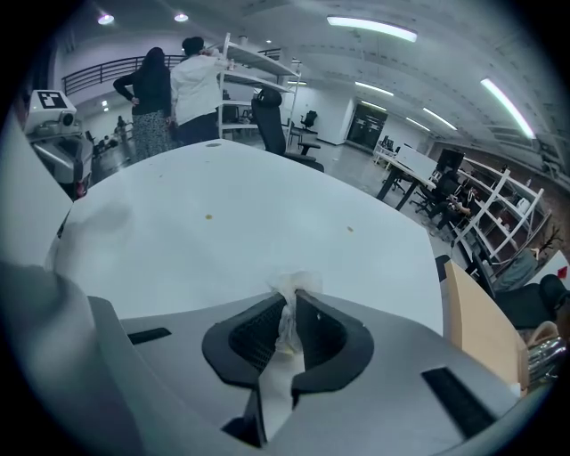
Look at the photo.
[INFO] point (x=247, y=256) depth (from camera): 13.6 cm
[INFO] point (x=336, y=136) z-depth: 530.1 cm
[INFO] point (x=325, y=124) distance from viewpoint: 511.8 cm
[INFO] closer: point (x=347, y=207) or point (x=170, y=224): point (x=170, y=224)
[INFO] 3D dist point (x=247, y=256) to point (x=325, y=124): 703.6 cm
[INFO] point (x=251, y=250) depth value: 14.2 cm
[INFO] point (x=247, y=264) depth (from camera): 13.0 cm
